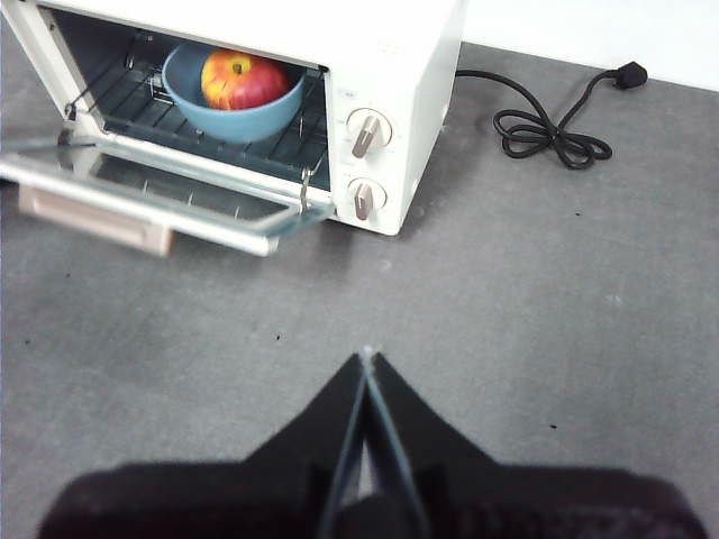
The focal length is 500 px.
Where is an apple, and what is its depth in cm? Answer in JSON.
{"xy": [238, 79], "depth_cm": 42.4}
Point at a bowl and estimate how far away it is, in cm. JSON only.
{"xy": [243, 126], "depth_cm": 44.0}
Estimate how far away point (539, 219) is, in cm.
55.3
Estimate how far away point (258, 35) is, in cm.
37.2
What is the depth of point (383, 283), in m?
0.498
